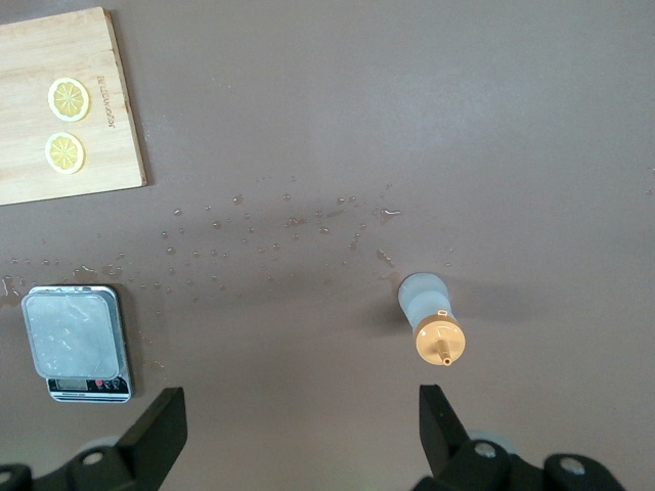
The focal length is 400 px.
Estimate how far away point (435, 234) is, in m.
0.563
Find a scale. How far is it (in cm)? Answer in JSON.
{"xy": [72, 321], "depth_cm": 60.7}
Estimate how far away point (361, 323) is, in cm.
60.4
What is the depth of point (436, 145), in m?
0.536
